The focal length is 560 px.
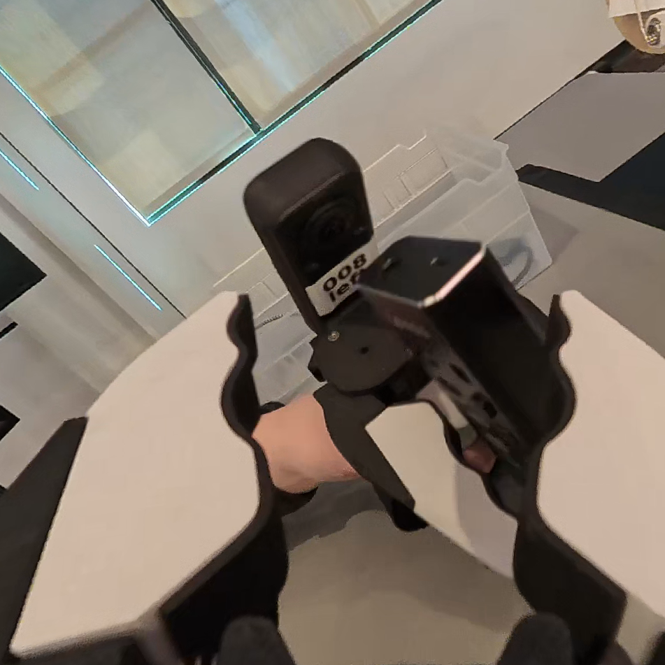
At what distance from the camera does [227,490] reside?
0.08 m

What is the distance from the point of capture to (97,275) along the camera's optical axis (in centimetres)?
255.0

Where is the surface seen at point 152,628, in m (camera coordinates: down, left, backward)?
(0.032, 0.019, -0.065)

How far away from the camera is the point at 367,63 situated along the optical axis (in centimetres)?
268.6

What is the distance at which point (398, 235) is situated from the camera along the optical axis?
14.77 inches

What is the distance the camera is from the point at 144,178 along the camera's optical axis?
2.83 metres

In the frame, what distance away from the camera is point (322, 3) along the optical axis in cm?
262.2

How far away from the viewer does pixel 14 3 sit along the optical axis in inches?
99.12

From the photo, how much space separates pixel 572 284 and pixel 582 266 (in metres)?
0.02

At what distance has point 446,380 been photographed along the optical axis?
16.5cm

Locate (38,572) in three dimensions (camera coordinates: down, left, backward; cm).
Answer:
(2.8, 3.4, -7.2)

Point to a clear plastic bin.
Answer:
[460,188]
